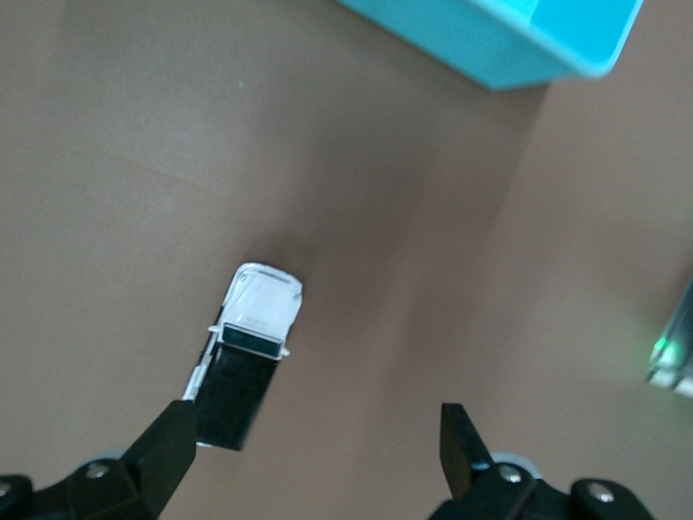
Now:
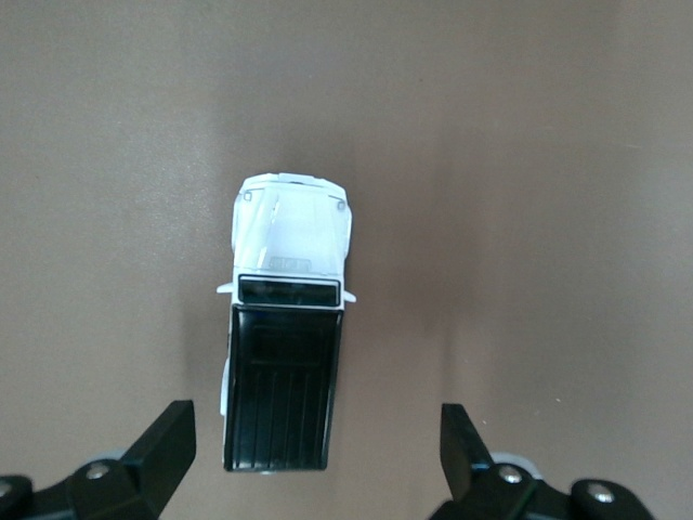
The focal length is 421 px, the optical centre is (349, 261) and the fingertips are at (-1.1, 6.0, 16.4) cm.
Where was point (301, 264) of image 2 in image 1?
[262, 325]
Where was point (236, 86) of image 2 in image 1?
[255, 203]
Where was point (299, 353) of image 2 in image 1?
[248, 379]
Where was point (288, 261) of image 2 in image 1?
[255, 322]
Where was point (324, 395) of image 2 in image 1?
[254, 406]
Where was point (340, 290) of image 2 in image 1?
[280, 347]
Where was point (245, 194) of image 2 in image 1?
[242, 276]
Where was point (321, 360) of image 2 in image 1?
[259, 385]
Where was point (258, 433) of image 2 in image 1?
[207, 420]
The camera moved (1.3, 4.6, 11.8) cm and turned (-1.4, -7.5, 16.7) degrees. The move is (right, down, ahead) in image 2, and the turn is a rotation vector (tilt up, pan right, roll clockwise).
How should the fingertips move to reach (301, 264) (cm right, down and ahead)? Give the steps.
Same point in image 1: (262, 325)
Lens distortion: small
With the camera's turn undone = (262, 325) rotated by (1.4, 7.5, -16.7) degrees = (338, 328)
Disparity in y = 328 − 264 = 64 px
Pixels from centre = 328 − 261 = 67 px
Depth = (focal length × move down − pixels from centre × move ahead) / disparity = (421 × 4.6 − 67 × 11.8) / 64 = (1936.6 − 790.6) / 64 = 1146 / 64 = 17.9 cm
Right of the camera = (x − centre x) × depth / focal length = (301 − 349) × 17.9 / 421 = -2.0 cm
Down from the camera = (y − centre y) × depth / focal length = (264 − 261) × 17.9 / 421 = 0.1 cm
From the fingertips = (right, down, depth) − fingertips = (-2.0, 0.1, 17.9) − (-1.1, 6.0, 16.4) = (-0.9, -5.9, 1.5) cm
Between the fingers? no
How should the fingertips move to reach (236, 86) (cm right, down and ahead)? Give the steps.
Same point in image 1: (255, 203)
Lens distortion: small
With the camera's turn undone = (255, 203) rotated by (1.4, 7.5, -16.7) degrees = (297, 215)
Disparity in y = 215 − 86 = 129 px
Pixels from centre = 215 − 261 = -46 px
Depth = (focal length × move down − pixels from centre × move ahead) / disparity = (421 × 4.6 − (-46) × 11.8) / 129 = (1936.6 − (-542.8)) / 129 = 2479.4 / 129 = 19.2 cm
Right of the camera = (x − centre x) × depth / focal length = (236 − 349) × 19.2 / 421 = -5.2 cm
Down from the camera = (y − centre y) × depth / focal length = (86 − 261) × 19.2 / 421 = -8.0 cm
From the fingertips = (right, down, depth) − fingertips = (-5.2, -8.0, 19.2) − (-1.1, 6.0, 16.4) = (-4.1, -14.0, 2.8) cm
Between the fingers? no
